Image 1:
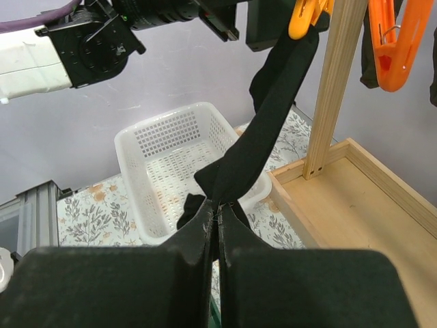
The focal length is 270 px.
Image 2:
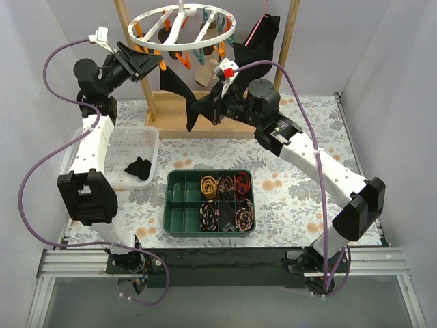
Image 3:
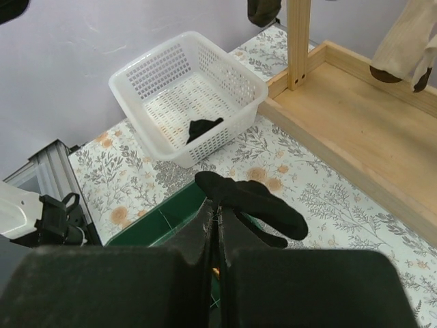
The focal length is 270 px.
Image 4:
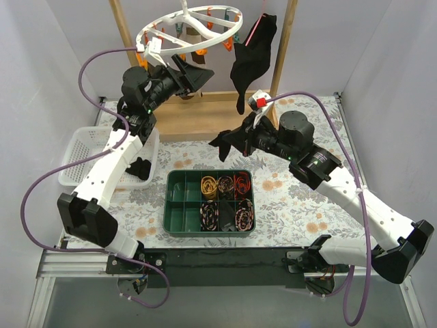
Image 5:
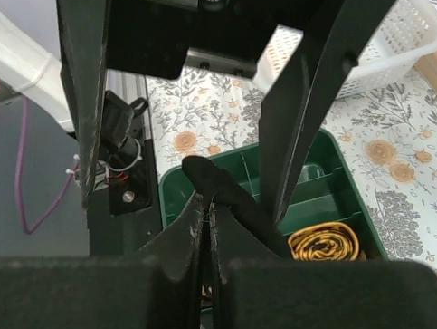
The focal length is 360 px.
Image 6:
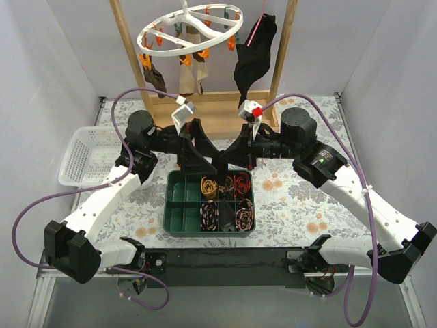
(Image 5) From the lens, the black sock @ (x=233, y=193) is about 0.14 meters away.
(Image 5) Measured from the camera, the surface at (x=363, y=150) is 0.52 meters away.
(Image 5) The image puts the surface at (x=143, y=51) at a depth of 0.16 meters.
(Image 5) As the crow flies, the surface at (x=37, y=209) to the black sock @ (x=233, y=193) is 0.57 meters.
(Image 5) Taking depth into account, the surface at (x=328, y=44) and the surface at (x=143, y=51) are 0.08 meters apart.
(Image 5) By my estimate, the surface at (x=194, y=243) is 0.09 meters from the camera.
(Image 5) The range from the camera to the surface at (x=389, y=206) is 0.48 meters.
